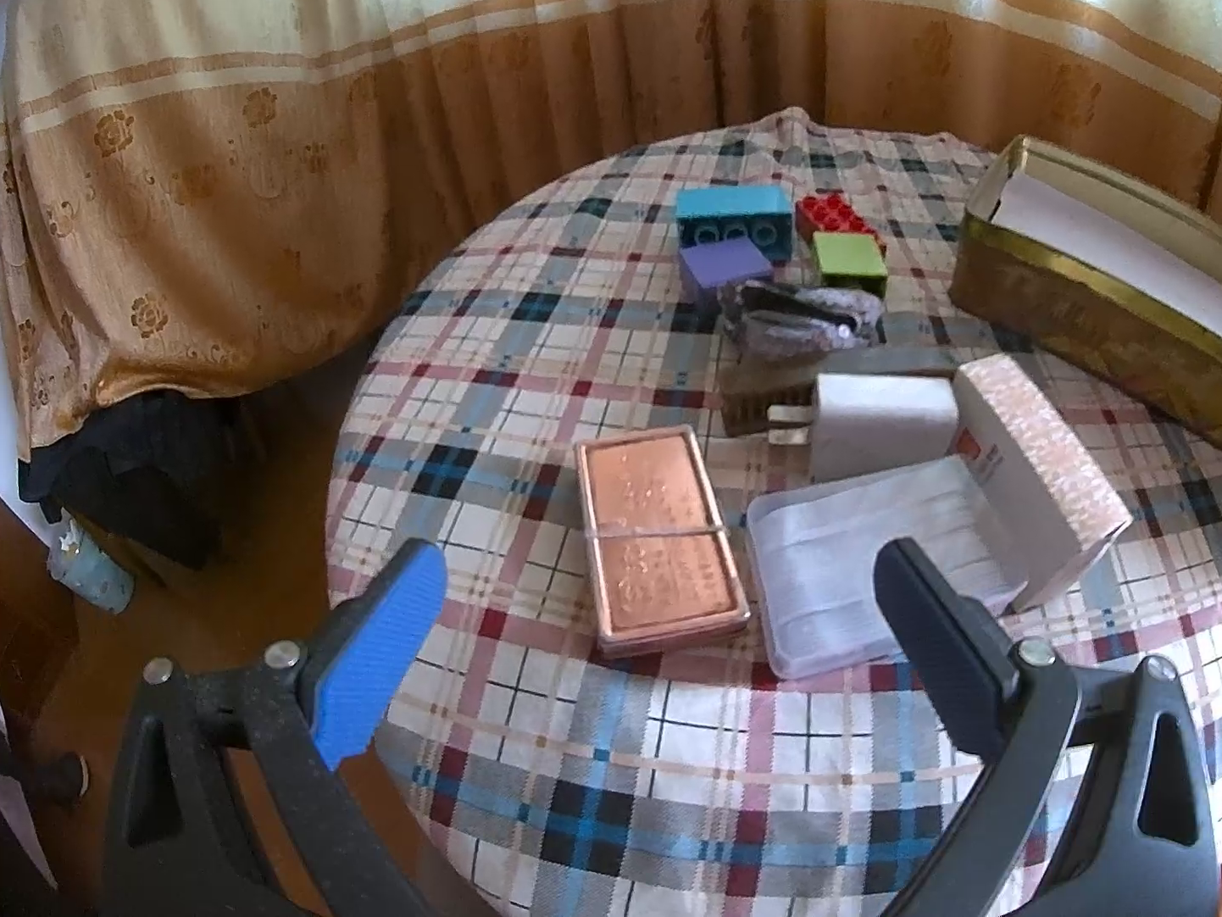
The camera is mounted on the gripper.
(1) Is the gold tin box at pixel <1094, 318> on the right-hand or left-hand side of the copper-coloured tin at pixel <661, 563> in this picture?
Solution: Right
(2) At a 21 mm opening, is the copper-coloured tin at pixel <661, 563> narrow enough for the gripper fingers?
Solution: No
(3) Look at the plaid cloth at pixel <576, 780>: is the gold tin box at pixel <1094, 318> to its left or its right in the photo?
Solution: Right
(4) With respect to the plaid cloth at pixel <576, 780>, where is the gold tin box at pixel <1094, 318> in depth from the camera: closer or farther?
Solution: Farther
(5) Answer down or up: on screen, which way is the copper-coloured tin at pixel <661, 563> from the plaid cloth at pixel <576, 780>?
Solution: Up
